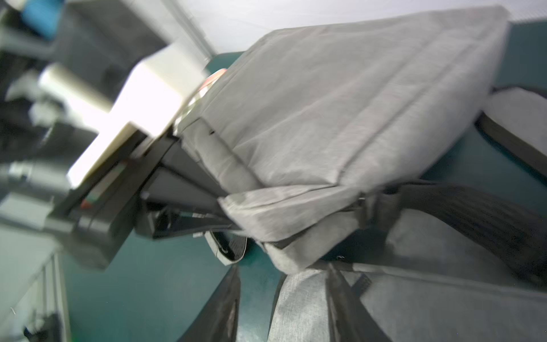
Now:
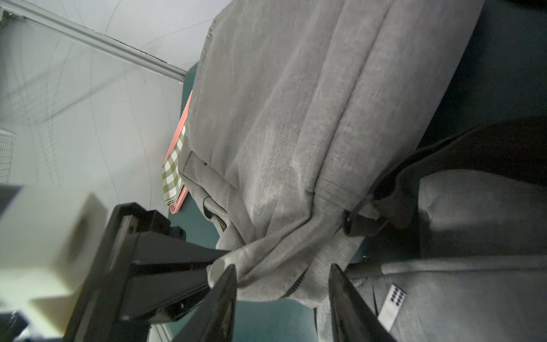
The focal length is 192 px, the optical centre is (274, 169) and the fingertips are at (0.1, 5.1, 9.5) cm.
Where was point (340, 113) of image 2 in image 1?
[379, 129]
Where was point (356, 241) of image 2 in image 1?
[345, 233]
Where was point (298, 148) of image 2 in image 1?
[337, 141]
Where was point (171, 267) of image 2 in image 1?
[190, 181]
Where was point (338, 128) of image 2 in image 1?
[374, 138]
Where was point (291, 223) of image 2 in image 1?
[317, 185]
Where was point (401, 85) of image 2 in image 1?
[422, 132]
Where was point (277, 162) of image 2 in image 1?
[310, 147]
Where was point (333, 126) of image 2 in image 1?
[372, 135]
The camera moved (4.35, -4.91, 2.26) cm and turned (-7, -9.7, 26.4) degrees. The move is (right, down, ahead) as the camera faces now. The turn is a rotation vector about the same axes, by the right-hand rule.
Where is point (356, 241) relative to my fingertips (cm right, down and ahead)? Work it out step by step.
In image 1: (345, 233)
Lens distortion: small
Corrected for the turn = (345, 233) rotated by (7, 9.7, -26.4) degrees = (400, 165)
Parallax in y = 165 − 241 = -76 px
Pixels from centre = 165 − 169 = -4 px
Depth = (focal length × move down − pixels from centre × move ahead) ÷ parallax = (192 × (-4.91) − (-4) × 2.26) ÷ (-76) = (-942.72 − (-9.04)) ÷ (-76) = -933.68 ÷ (-76) = 12.3 cm
Right of the camera ≈ 5.3 cm
Down from the camera ≈ 4.4 cm
From the fingertips = (right, down, depth) − fingertips = (5.3, 4.4, 12.3) − (0.1, 5.1, 9.5) = (5.2, -0.7, 2.8) cm
Would closing now pinch that exact spot? no
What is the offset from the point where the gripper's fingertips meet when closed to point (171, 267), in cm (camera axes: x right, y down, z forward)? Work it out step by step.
In image 1: (190, 181)
Lens distortion: small
Corrected for the turn = (190, 181) rotated by (7, 9.7, -26.4) degrees = (234, 185)
Parallax in y = 185 − 267 = -82 px
Pixels from centre = 185 − 169 = 16 px
Depth = (focal length × move down − pixels from centre × move ahead) ÷ parallax = (192 × (-4.91) − 16 × 2.26) ÷ (-82) = (-942.72 − 36.16) ÷ (-82) = -978.88 ÷ (-82) = 11.9 cm
Right of the camera ≈ -6.4 cm
Down from the camera ≈ 5.7 cm
From the fingertips = (right, down, depth) − fingertips = (-6.4, 5.7, 11.9) − (0.1, 5.1, 9.5) = (-6.5, 0.6, 2.4) cm
Would closing now pinch that exact spot? no
